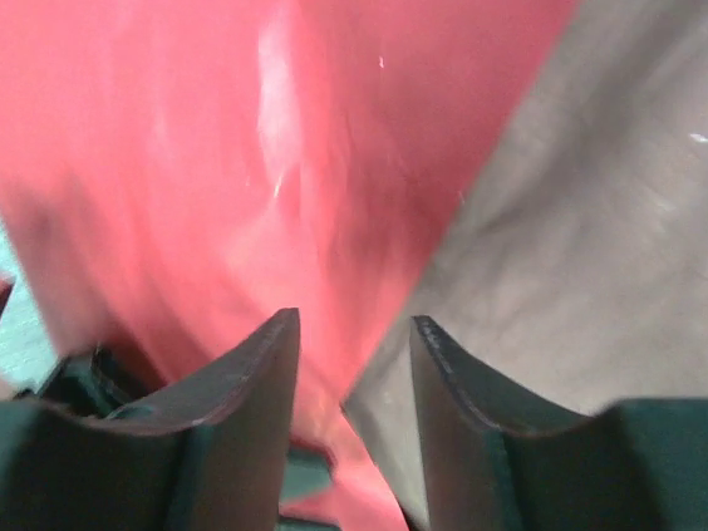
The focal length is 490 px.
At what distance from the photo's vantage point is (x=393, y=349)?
8.03 inches

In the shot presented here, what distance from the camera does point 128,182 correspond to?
216mm

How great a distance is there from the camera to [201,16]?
18.0cm

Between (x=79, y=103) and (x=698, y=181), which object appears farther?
(x=79, y=103)

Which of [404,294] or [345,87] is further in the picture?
[404,294]

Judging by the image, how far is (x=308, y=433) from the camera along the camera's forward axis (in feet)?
0.775

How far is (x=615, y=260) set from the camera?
0.533 feet

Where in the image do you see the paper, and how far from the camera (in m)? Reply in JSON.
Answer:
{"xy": [210, 129], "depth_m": 0.196}

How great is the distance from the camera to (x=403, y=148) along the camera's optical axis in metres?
0.173

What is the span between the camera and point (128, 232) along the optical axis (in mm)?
225

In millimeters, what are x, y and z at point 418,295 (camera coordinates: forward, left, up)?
(191, -25, -12)

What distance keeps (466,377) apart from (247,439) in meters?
0.041

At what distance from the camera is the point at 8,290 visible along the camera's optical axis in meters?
0.175

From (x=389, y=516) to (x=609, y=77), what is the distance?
0.209 m

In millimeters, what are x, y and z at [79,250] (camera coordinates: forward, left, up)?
(241, 135, 7)

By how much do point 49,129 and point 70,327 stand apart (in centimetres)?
10.5

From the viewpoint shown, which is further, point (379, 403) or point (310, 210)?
point (379, 403)

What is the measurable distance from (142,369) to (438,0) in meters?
0.217
